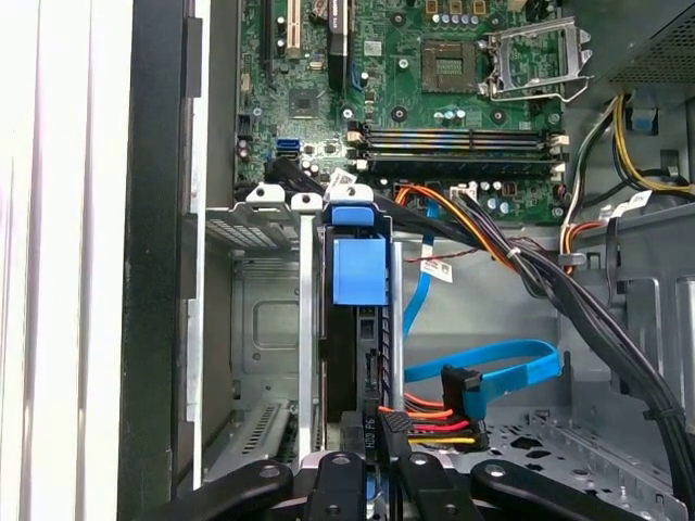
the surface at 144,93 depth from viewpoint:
6 in
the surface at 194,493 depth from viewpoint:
4 in
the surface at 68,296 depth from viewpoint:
13 in
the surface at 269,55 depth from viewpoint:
12 in
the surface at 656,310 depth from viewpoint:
9 in
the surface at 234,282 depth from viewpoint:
13 in
